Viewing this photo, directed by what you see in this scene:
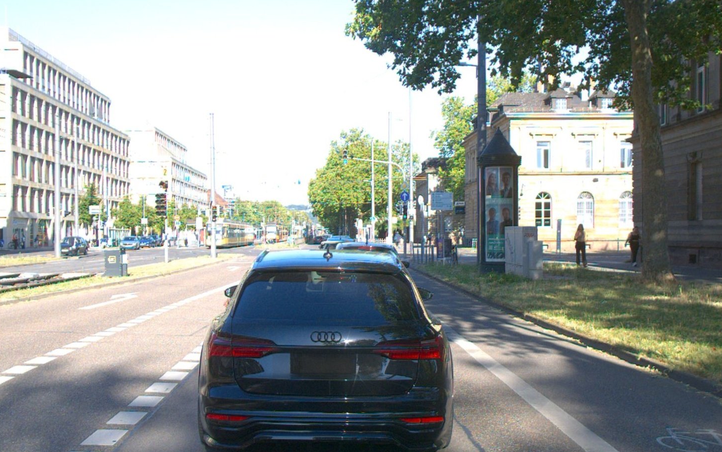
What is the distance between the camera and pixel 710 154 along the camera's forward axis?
29.7 meters

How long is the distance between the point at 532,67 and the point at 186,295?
1351 centimetres

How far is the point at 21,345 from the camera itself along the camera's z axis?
35.7 feet

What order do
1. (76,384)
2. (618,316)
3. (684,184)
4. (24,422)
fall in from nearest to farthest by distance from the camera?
(24,422) < (76,384) < (618,316) < (684,184)

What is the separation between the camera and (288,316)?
17.0 ft

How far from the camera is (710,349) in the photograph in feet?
33.2

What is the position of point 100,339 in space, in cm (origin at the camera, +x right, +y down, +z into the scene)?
(-384, 159, 1175)

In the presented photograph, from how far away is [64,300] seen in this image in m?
18.7

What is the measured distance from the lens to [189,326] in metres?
13.8

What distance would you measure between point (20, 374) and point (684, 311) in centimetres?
1132

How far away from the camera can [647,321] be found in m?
13.7

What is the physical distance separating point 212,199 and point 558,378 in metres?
42.2

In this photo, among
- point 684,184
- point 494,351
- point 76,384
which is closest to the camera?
point 76,384

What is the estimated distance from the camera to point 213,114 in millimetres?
50074

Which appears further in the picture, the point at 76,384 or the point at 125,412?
the point at 76,384

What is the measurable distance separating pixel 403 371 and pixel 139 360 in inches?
223

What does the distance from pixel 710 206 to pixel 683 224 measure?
2.37 metres

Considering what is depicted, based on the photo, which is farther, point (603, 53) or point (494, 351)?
point (603, 53)

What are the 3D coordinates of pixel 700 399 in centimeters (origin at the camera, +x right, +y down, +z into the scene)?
(337, 164, 807)

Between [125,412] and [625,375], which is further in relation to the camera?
[625,375]

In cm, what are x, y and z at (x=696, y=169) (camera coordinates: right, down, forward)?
(1295, -207, 3151)

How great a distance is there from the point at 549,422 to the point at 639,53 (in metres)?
16.3

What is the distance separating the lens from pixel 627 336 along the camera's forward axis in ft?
38.8
